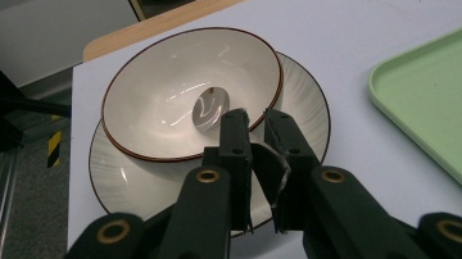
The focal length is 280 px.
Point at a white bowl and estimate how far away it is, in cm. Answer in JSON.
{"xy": [205, 58], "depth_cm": 21.0}
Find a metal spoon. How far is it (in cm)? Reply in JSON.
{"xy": [211, 107], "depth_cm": 20.5}
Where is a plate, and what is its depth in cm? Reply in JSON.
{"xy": [136, 183], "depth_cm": 20.2}
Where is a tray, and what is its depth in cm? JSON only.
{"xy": [434, 85], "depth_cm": 22.0}
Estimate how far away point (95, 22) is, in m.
1.210
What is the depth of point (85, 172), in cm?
23.4
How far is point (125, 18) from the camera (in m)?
1.248
